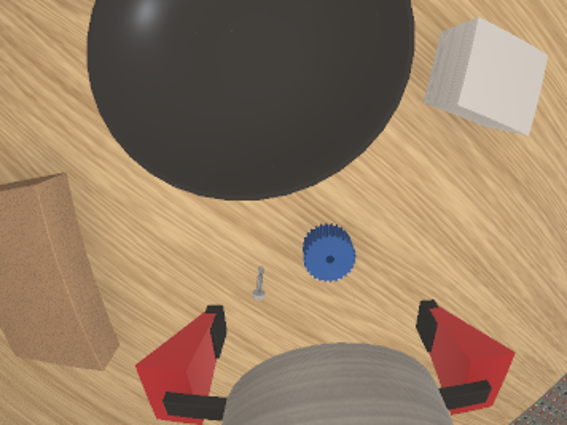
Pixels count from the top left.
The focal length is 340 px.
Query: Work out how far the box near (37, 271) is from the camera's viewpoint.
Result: Around 19.7cm.
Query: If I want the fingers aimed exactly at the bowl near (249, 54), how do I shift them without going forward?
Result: 4.2cm left; 13.3cm up.
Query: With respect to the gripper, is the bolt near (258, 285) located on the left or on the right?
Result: Left.
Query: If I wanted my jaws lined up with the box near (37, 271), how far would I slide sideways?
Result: 20.7cm left.
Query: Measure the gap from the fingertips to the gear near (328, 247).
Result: Around 6.0cm.
